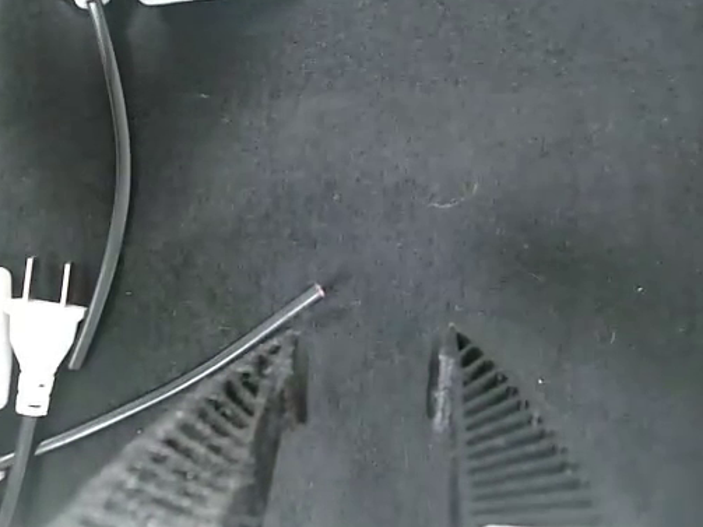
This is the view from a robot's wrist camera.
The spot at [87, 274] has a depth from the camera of 21.3 centimetres.
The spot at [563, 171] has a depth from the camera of 20.7 centimetres.
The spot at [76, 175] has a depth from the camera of 21.5 centimetres.
